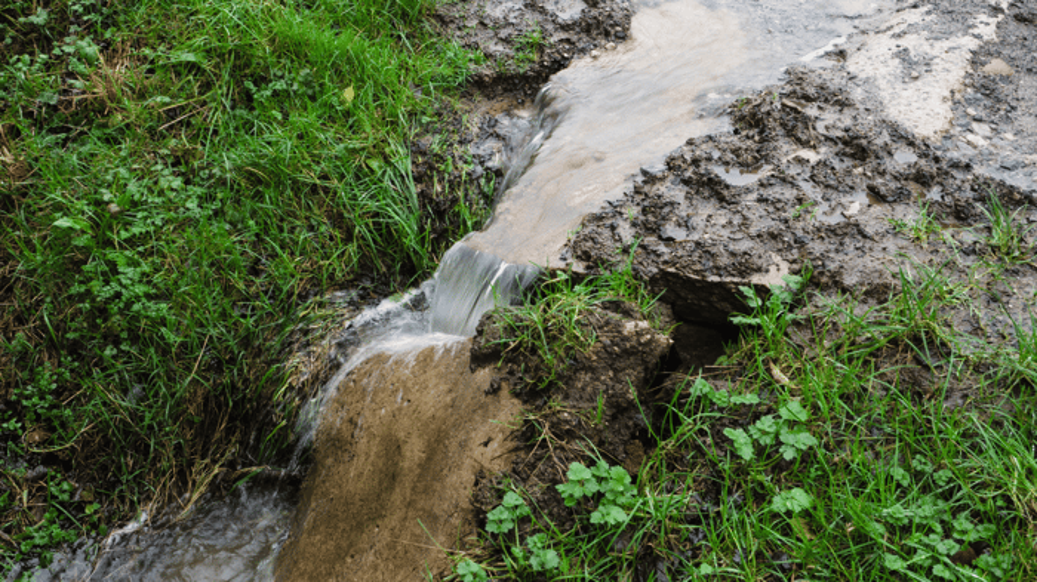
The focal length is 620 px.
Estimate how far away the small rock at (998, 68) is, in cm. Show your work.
Endpoints: (981, 69), (1014, 70)
Actual size ≈ 17.4 cm
Size in pixels = sqrt((1014 - 981)^2 + (70 - 69)^2) = 33 px
Depth = focal length * actual size / size in pixels = 620 * 17.4 / 33 = 326.9 cm
